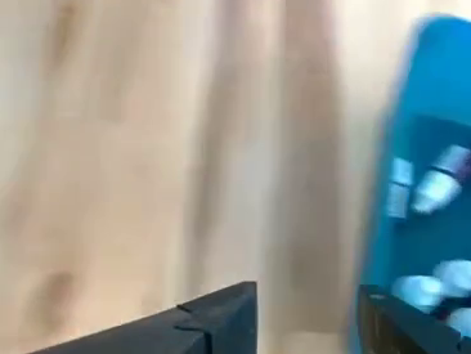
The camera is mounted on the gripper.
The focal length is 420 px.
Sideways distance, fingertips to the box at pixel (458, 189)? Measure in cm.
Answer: 10.0 cm right.
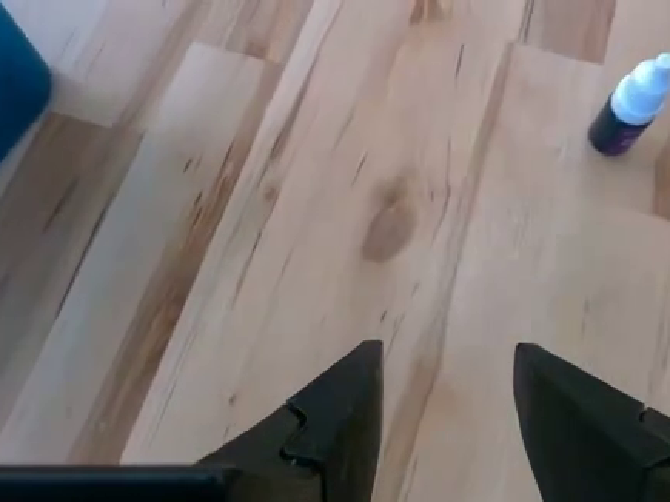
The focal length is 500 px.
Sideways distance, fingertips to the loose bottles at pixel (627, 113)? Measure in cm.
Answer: 6.9 cm right.
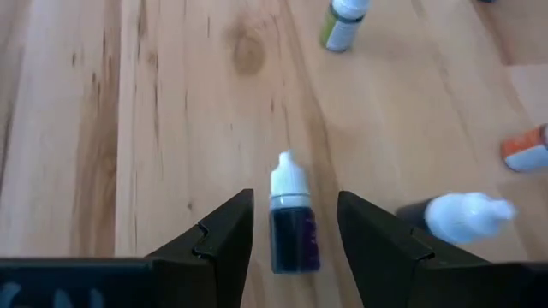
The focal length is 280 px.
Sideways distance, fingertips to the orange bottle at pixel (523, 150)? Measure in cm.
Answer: 11.0 cm right.
